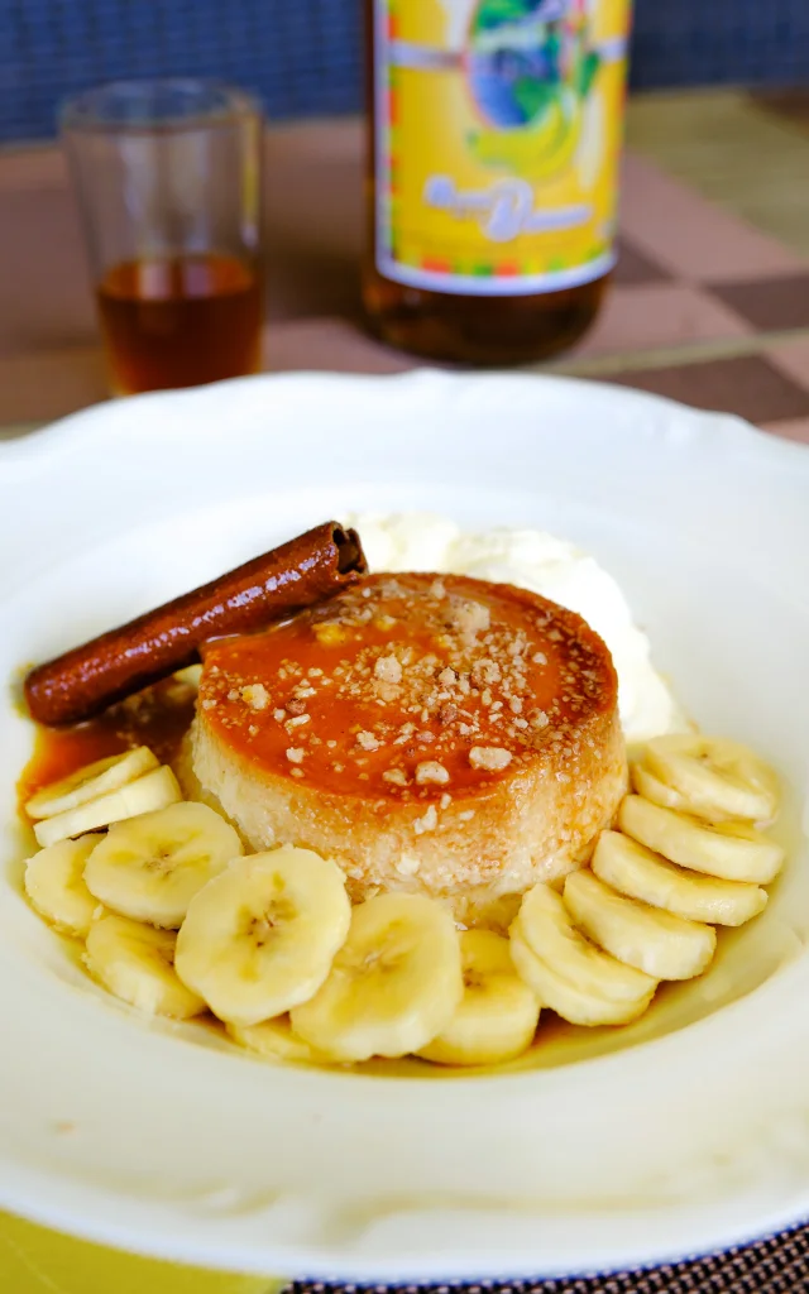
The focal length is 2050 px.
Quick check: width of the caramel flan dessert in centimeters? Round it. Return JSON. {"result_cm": 8}
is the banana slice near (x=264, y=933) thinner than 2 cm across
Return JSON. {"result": false}
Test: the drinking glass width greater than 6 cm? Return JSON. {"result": false}
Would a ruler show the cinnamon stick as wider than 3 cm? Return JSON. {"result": false}
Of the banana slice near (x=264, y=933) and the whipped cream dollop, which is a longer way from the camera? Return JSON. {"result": "whipped cream dollop"}
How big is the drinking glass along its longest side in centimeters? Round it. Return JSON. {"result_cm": 7}
